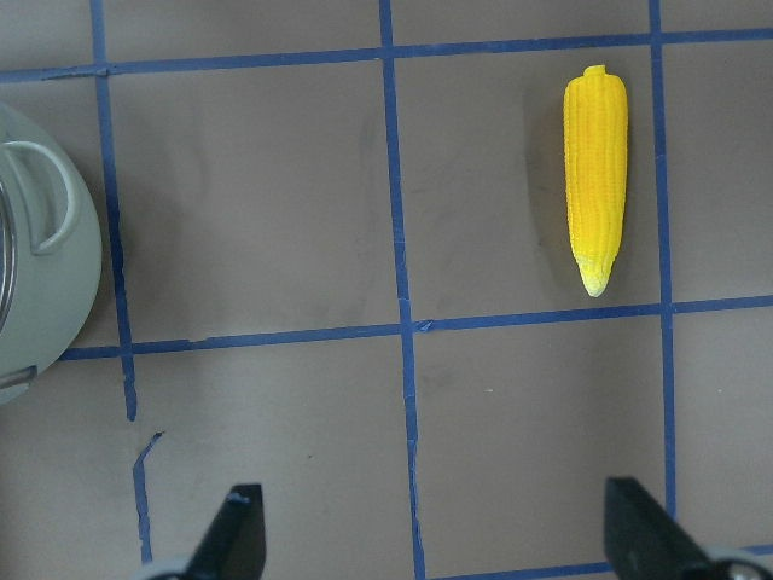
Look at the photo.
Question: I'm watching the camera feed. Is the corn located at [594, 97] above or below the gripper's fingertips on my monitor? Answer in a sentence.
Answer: In the picture, the corn located at [594, 97] is above the gripper's fingertips.

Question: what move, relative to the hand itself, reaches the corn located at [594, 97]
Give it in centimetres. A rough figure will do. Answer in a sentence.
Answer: Go 15 centimetres right, 18 centimetres up and 31 centimetres forward.

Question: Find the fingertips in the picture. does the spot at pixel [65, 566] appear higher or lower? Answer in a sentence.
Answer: In the picture, the spot at pixel [65, 566] appears lower than the fingertips.

